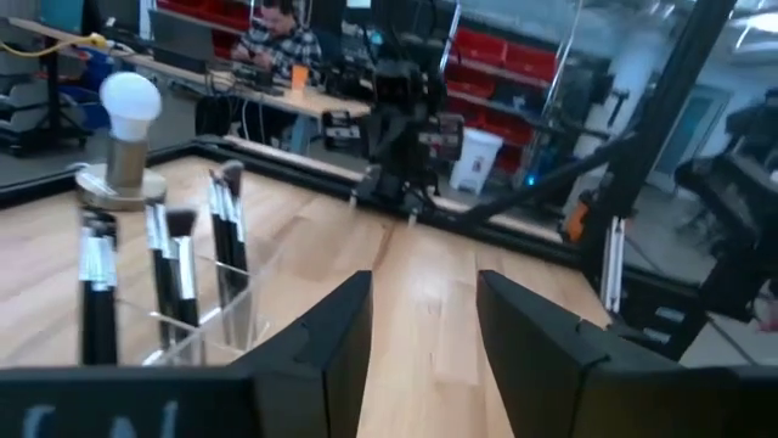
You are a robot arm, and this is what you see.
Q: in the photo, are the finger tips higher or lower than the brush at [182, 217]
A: Lower
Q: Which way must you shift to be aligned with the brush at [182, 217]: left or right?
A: Left
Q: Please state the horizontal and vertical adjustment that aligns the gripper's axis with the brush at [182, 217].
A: 16.5 cm to the left, 3.9 cm down
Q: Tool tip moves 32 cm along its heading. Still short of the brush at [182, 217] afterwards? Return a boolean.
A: False
